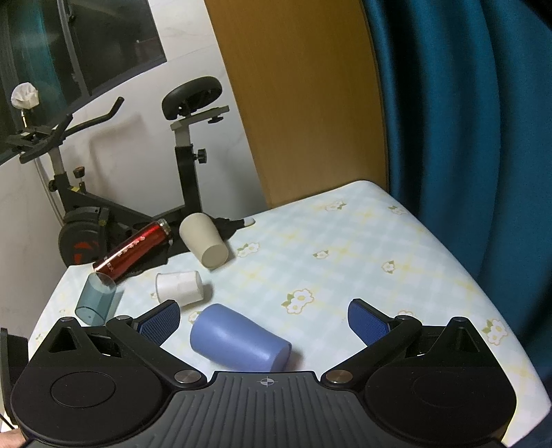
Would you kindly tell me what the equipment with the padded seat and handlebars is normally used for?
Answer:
It is normally used for indoor cycling exercise.
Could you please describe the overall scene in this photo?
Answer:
Several cans or cylinder-shaped objects in different colours lie on a white surface with a floral pattern, with black gripper parts in the foreground. Behind the surface are a piece of exercise equipment, a pale wall and a brown panel. A blue curtain hangs on the right.
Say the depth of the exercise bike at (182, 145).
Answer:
Along the camera's viewing axis, the exercise bike at (182, 145) is 31.9 in out.
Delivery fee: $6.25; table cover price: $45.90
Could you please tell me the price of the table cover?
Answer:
The table cover is priced at $45.90.
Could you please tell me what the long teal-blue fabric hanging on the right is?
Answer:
A curtain
